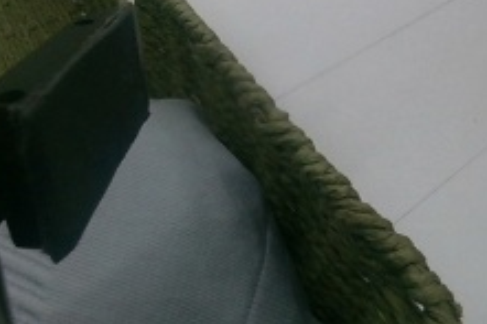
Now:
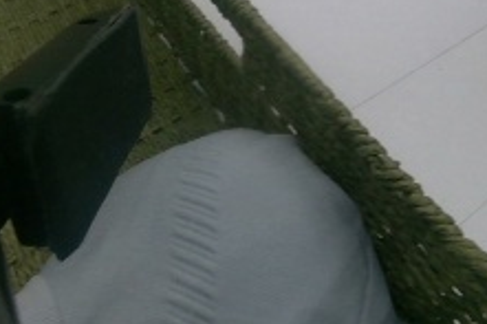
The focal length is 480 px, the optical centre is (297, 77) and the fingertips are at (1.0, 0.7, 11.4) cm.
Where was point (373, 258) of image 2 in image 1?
[274, 241]
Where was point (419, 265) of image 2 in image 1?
[322, 246]
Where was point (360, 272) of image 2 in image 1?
[251, 256]
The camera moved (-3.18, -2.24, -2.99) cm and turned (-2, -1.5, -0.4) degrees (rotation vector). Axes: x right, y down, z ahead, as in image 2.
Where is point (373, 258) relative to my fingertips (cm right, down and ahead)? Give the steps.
Same point in image 1: (274, 241)
Lens distortion: small
Without the rotation = (274, 241) rotated by (2, 1.5, 0.4) degrees = (286, 222)
Disparity in x = 286 - 373 = -87 px
Pixels from centre = 286 - 297 = -11 px
Depth = (focal length * move right - pixels from centre * move ahead) / disparity = (480 * (-3.18) - (-11) * (-2.99)) / (-87) = (-1526.4 - 32.89) / (-87) = -1559.29 / (-87) = 17.9 cm
Right of the camera = (x - centre x) * depth / focal length = (373 - 297) * 17.9 / 480 = 2.8 cm
Down from the camera = (y - centre y) * depth / focal length = (258 - 77) * 17.9 / 480 = 6.7 cm
Offset = (right, down, depth) - fingertips = (2.8, 6.7, 17.9) - (1.0, 0.7, 11.4) = (1.8, 6.0, 6.5) cm
Between the fingers? no
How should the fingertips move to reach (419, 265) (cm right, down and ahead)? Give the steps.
Same point in image 1: (322, 246)
Lens distortion: small
Without the rotation = (322, 246) rotated by (2, 1.5, 0.4) degrees = (333, 228)
Disparity in x = 333 - 419 = -86 px
Pixels from centre = 333 - 297 = 36 px
Depth = (focal length * move right - pixels from centre * move ahead) / disparity = (480 * (-3.18) - 36 * (-2.99)) / (-86) = (-1526.4 - (-107.64)) / (-86) = -1418.76 / (-86) = 16.5 cm
Right of the camera = (x - centre x) * depth / focal length = (419 - 297) * 16.5 / 480 = 4.2 cm
Down from the camera = (y - centre y) * depth / focal length = (265 - 77) * 16.5 / 480 = 6.5 cm
Offset = (right, down, depth) - fingertips = (4.2, 6.5, 16.5) - (1.0, 0.7, 11.4) = (3.2, 5.8, 5.1) cm
Between the fingers? no
